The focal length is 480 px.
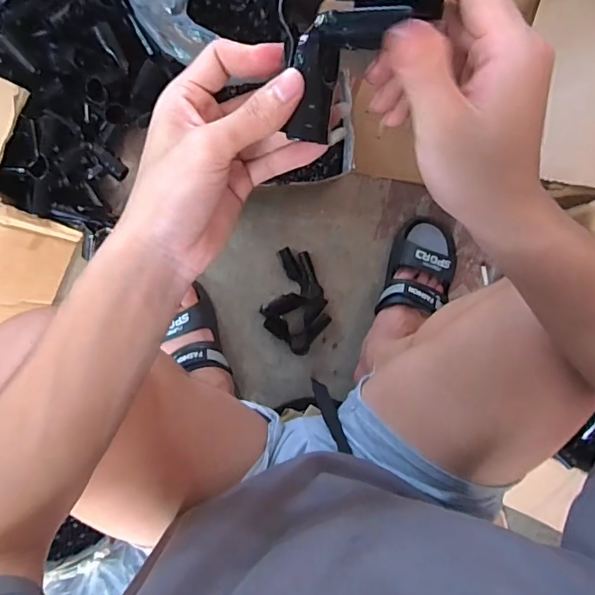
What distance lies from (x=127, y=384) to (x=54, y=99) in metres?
0.531

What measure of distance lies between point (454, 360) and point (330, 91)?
0.895ft

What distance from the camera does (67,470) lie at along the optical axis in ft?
0.983

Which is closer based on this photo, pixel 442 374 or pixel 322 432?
pixel 442 374

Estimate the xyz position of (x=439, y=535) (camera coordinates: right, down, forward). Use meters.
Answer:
(0.089, 0.148, 0.296)

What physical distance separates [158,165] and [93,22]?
50.1 cm

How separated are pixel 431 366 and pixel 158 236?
0.302m

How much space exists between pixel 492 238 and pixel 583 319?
0.312 feet

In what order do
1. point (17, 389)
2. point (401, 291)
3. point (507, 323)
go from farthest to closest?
1. point (401, 291)
2. point (507, 323)
3. point (17, 389)

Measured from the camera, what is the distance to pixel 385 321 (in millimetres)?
730

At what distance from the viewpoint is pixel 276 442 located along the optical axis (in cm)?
55.5

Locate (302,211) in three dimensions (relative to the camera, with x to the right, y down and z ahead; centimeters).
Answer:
(0.8, -13.8, 76.0)

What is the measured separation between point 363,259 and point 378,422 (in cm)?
32.7

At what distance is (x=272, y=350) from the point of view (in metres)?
0.790

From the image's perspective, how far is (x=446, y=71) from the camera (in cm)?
21.5

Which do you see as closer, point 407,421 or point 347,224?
point 407,421

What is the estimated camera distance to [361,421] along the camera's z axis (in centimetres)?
54.6

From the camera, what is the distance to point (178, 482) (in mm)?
428

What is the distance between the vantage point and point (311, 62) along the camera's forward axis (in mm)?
254

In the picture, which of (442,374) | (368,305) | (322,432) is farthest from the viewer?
(368,305)

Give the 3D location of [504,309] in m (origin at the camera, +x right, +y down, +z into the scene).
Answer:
(0.176, 0.010, 0.404)

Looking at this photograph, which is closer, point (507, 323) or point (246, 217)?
point (507, 323)

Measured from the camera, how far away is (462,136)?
23.4cm
